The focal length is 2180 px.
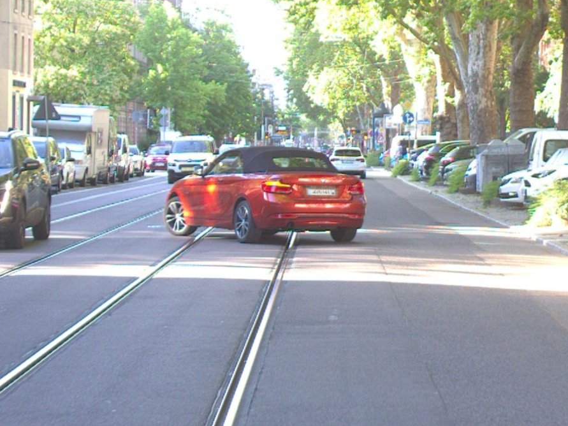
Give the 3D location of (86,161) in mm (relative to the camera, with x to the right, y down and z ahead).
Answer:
(-6652, -1715, 73871)

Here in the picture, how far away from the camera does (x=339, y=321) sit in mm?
18351

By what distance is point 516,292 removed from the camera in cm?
2231

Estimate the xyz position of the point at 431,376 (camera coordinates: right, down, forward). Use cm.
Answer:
(95, 105, 1409)

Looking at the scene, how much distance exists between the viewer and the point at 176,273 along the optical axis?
24.6 metres

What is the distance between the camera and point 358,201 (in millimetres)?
31462

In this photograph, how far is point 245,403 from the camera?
1290 cm

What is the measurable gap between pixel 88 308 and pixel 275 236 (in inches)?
485

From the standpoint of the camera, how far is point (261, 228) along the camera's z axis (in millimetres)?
31960

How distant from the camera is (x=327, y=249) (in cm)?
3019

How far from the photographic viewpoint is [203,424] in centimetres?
1167

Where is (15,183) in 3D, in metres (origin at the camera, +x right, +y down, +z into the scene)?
(-3.71, -0.41, 30.34)

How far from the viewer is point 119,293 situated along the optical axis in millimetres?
21113
